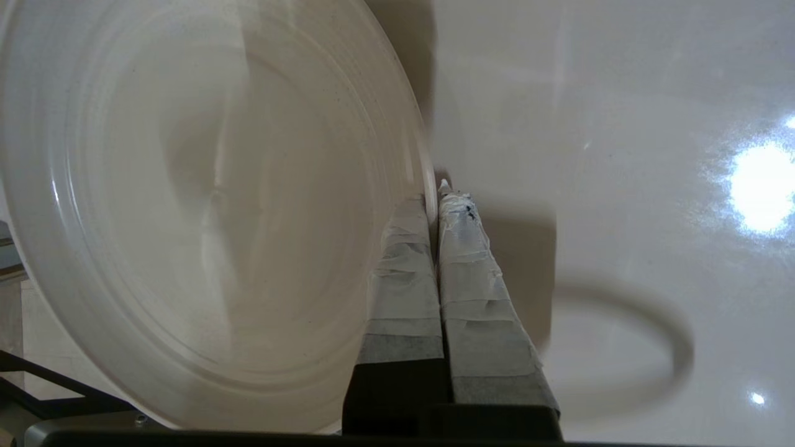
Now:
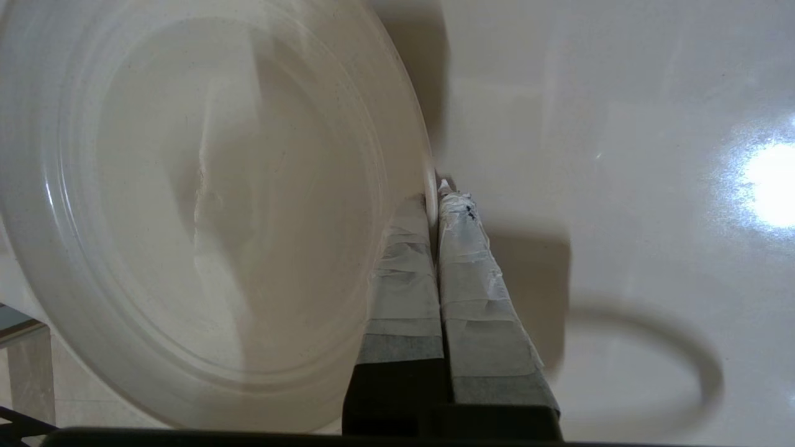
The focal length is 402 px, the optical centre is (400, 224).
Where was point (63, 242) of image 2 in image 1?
[50, 181]
